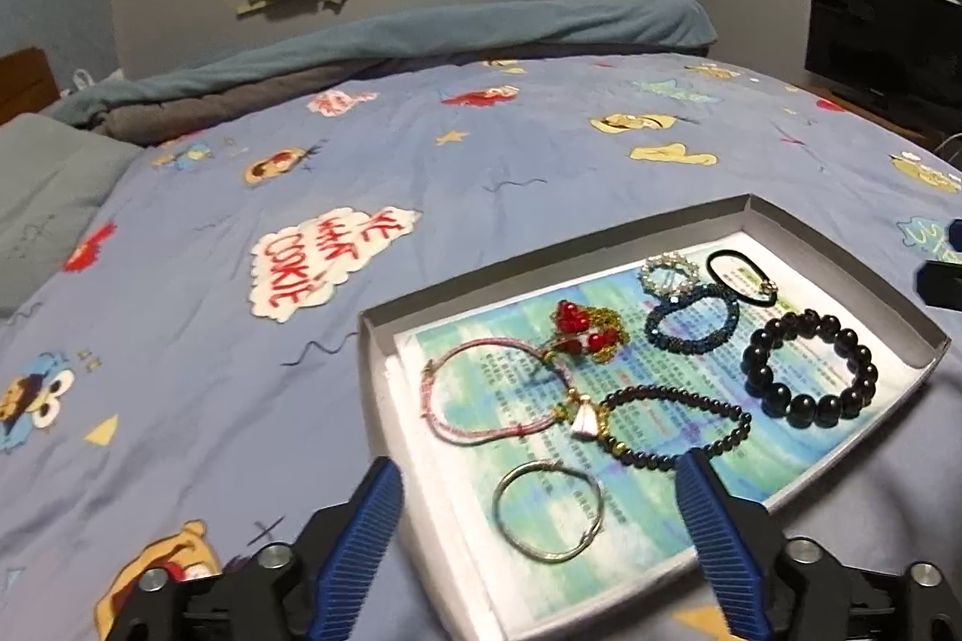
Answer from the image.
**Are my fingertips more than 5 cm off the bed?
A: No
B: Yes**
B

